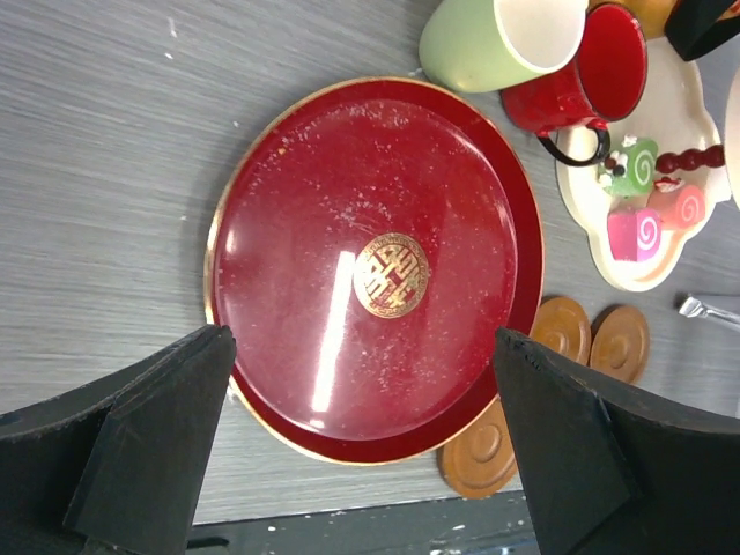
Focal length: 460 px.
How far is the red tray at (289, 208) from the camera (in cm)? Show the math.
Physical span ~ 29.4 cm
Edge pixels: (284, 440), (459, 100)
Span in pixels = sqrt((459 - 284)**2 + (440 - 100)**2) = 382 px
Distance = focal length * physical span / span in pixels = 460 * 29.4 / 382 = 35.4 cm
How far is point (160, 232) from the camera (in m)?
0.294
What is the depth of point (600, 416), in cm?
8.3
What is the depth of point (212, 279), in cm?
29.4
